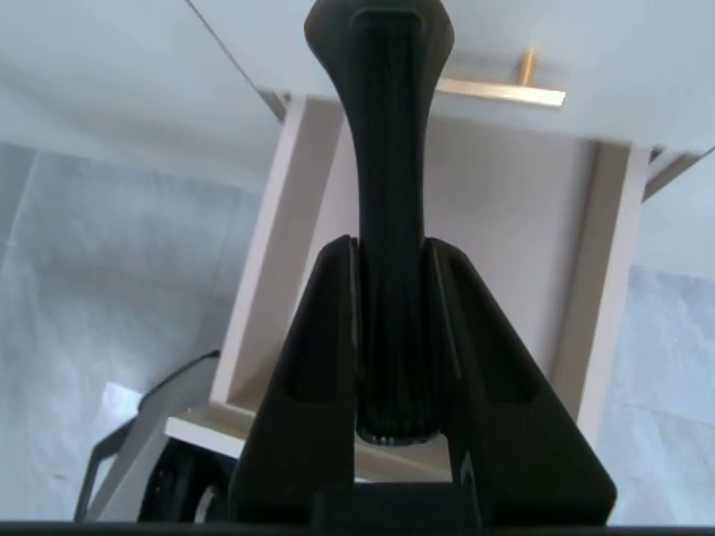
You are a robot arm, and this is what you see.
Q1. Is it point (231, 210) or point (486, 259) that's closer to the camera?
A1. point (486, 259)

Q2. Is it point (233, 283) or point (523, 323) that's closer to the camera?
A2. point (523, 323)

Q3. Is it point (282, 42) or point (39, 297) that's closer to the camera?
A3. point (282, 42)

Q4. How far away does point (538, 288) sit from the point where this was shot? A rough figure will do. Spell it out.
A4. twenty-three inches

